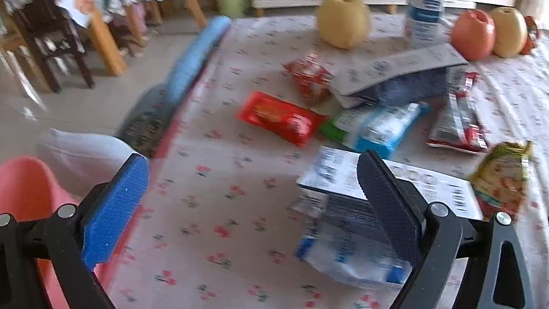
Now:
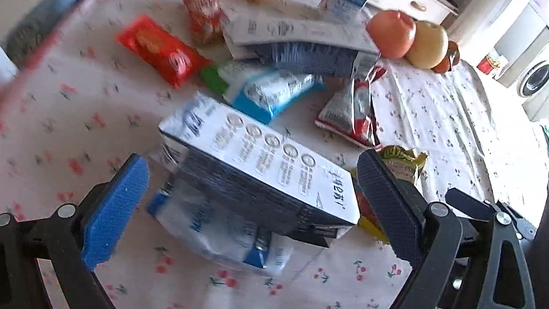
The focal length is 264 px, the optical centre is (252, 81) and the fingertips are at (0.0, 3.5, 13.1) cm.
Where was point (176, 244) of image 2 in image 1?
[324, 279]
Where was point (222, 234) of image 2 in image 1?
[365, 261]
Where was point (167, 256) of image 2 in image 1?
[315, 292]
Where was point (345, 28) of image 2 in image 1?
[432, 50]
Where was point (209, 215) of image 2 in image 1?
[352, 247]
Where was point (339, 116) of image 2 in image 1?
[447, 131]
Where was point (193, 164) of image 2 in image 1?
[334, 207]
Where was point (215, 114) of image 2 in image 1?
[343, 161]
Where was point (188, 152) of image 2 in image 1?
[327, 198]
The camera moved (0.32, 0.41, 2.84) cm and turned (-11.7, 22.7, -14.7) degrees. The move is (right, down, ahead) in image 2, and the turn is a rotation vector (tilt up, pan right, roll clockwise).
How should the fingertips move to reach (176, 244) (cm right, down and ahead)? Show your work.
Match in image 1: (324, 279)
Lens distortion: too large to triangulate
Depth ≈ 14.2 cm
Right of the camera ≈ -4.9 cm
Down from the camera ≈ 10.6 cm
From the fingertips = (right, down, depth) − fingertips = (-4.9, 10.6, 14.2) − (0.0, 3.5, 13.1) = (-4.9, 7.1, 1.1) cm
Between the fingers? no
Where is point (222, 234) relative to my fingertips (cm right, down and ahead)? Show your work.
Match in image 1: (365, 261)
Lens distortion: too large to triangulate
Depth ≈ 13.4 cm
Right of the camera ≈ -1.7 cm
Down from the camera ≈ 8.9 cm
From the fingertips = (right, down, depth) − fingertips = (-1.7, 8.9, 13.4) − (0.0, 3.5, 13.1) = (-1.7, 5.4, 0.3) cm
Between the fingers? no
